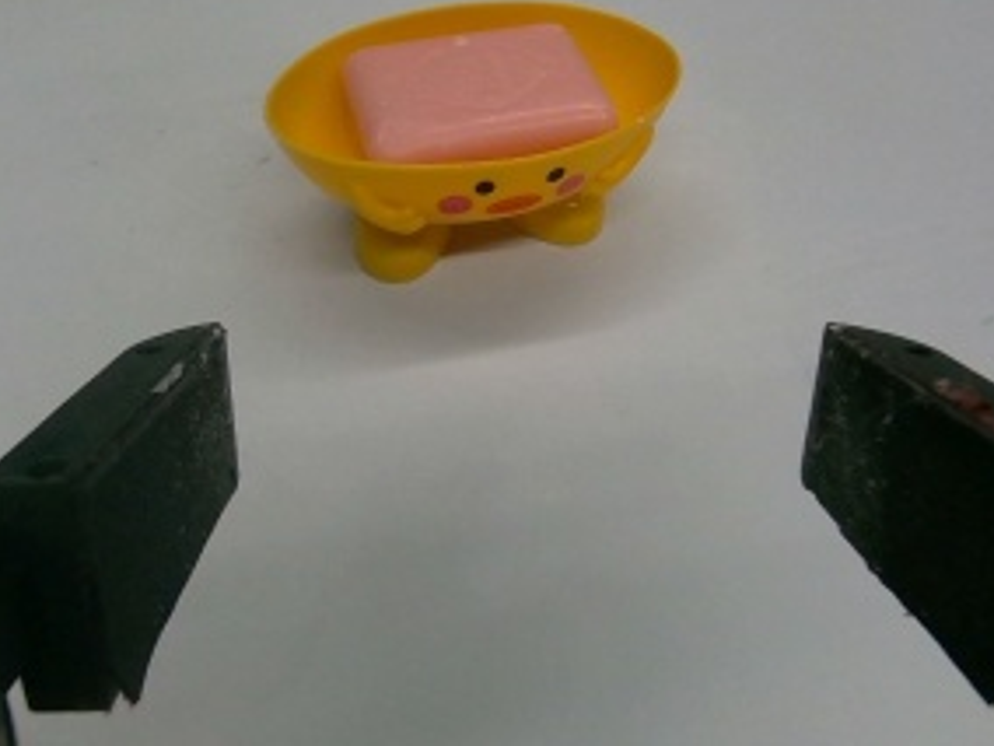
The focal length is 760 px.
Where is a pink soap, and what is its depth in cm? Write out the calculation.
Position in the image: (488, 92)
Edge pixels: (353, 112), (596, 80)
Span in the image = sqrt((596 - 353)**2 + (112 - 80)**2) = 245 px
Physical span ~ 7.3 cm
Depth = focal length * physical span / span in the image = 760 * 7.3 / 245 = 22.6 cm
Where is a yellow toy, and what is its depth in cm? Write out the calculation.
Position in the image: (544, 190)
Edge pixels: (303, 169), (672, 90)
Span in the image = sqrt((672 - 303)**2 + (169 - 90)**2) = 377 px
Physical span ~ 11.4 cm
Depth = focal length * physical span / span in the image = 760 * 11.4 / 377 = 23.0 cm
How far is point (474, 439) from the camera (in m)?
0.219
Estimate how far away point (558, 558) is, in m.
0.199
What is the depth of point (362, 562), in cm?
19.7
